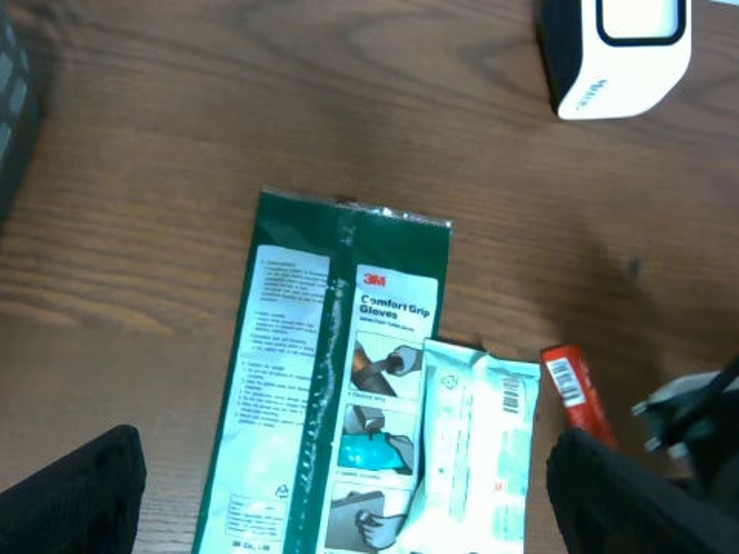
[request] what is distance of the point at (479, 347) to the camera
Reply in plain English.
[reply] The image puts the point at (479, 347) at a depth of 360mm.
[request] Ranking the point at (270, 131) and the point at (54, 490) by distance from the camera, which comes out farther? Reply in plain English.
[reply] Seen from the camera, of the point at (270, 131) and the point at (54, 490) the further one is the point at (270, 131).
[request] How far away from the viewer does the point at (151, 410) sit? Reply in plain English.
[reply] The point at (151, 410) lies at roughly 311mm from the camera.
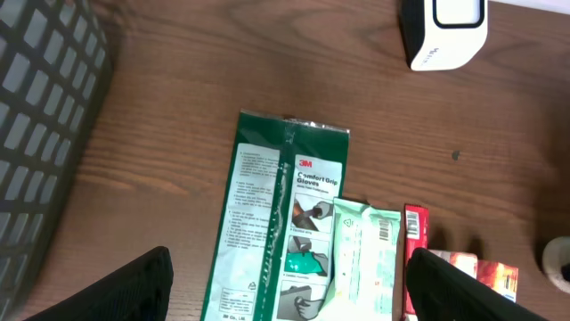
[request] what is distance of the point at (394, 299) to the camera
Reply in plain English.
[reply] The image puts the point at (394, 299) at a depth of 333mm.
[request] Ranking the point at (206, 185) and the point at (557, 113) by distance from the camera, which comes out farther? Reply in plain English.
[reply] Seen from the camera, of the point at (206, 185) and the point at (557, 113) the further one is the point at (557, 113).
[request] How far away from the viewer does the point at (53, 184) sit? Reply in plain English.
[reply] The point at (53, 184) lies at roughly 271mm from the camera.
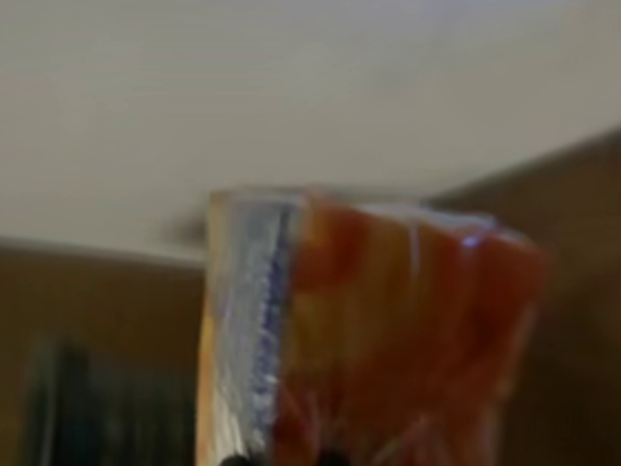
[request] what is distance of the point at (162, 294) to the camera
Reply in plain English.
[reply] The image puts the point at (162, 294) at a depth of 935mm.
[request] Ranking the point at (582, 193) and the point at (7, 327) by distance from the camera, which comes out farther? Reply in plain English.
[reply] Seen from the camera, of the point at (582, 193) and the point at (7, 327) the further one is the point at (7, 327).
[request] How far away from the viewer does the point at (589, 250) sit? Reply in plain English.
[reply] The point at (589, 250) lies at roughly 430mm from the camera.
